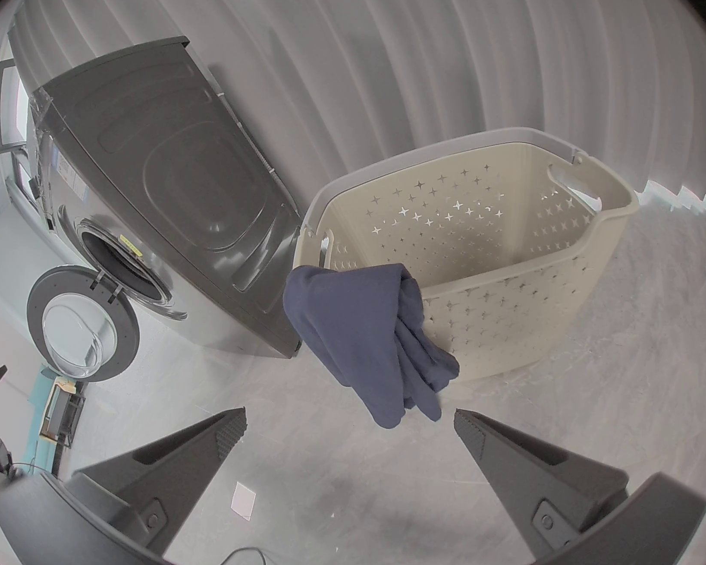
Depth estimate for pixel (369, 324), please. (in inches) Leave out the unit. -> 7.0
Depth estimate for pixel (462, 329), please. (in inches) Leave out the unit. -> 9.2
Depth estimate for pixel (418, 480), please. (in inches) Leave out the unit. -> 12.0
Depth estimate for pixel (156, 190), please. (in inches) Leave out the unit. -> 11.6
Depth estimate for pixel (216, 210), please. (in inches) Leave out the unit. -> 16.2
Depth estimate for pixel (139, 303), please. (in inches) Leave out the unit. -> 22.7
